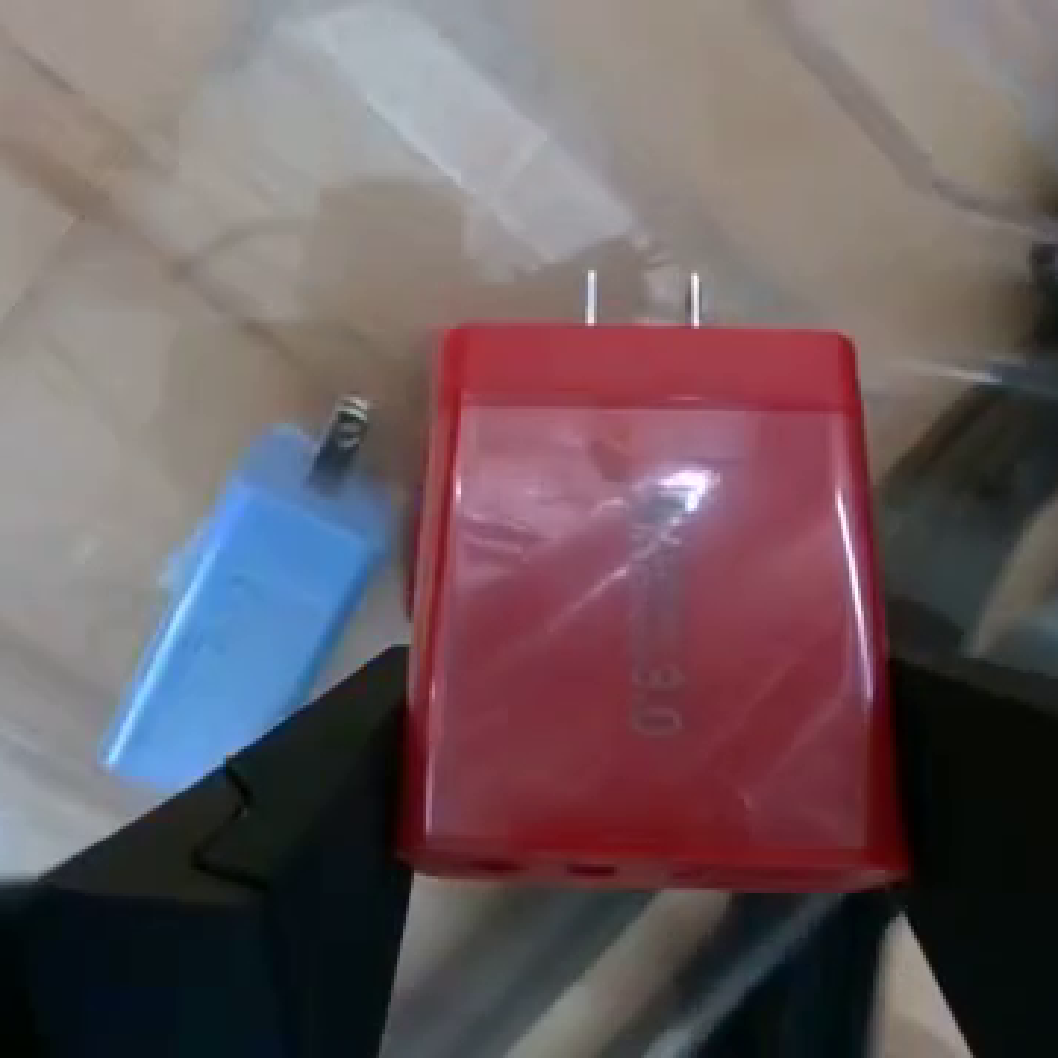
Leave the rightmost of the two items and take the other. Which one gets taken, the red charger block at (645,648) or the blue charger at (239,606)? The blue charger
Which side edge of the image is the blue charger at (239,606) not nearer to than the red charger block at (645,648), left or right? Right
